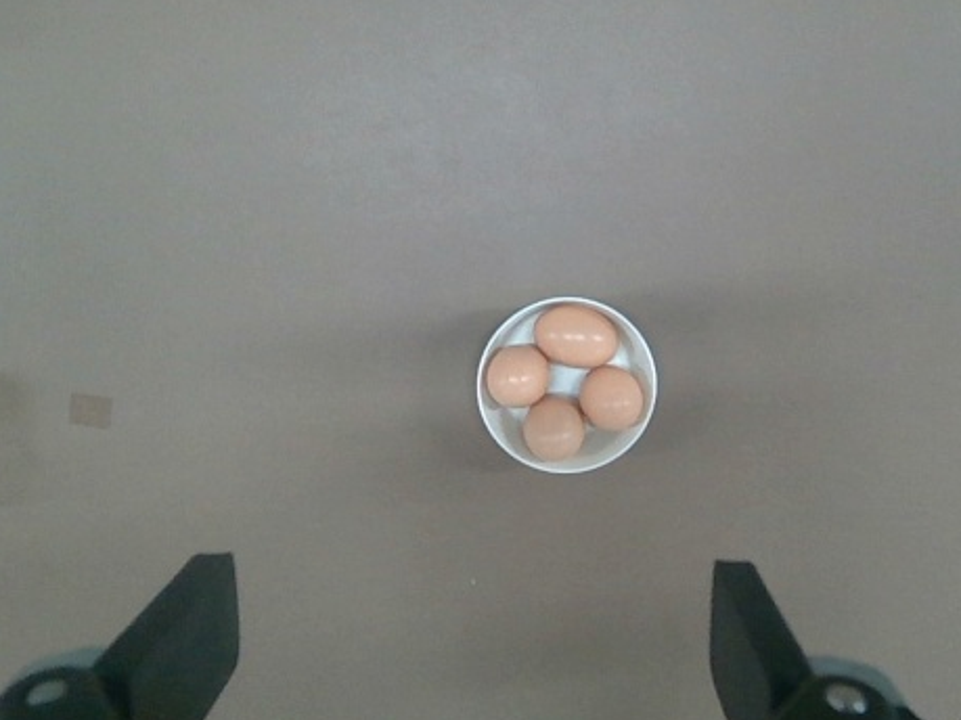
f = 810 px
Q1. I want to know how far the orange-brown egg at x=555, y=428 is from the white bowl at x=601, y=446.
A1. roughly 37 mm

Q2. Give your best guess for how wide the top egg at x=574, y=333 is.
A2. roughly 55 mm

Q3. I need the width of the orange-brown egg at x=555, y=428.
A3. roughly 40 mm

